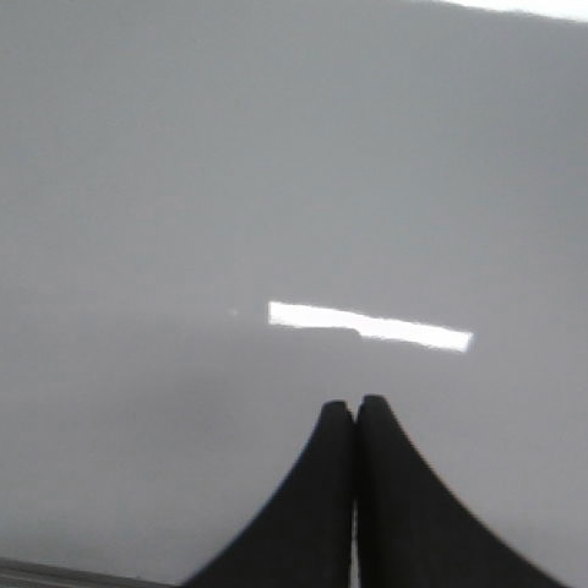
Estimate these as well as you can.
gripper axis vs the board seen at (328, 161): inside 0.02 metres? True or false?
False
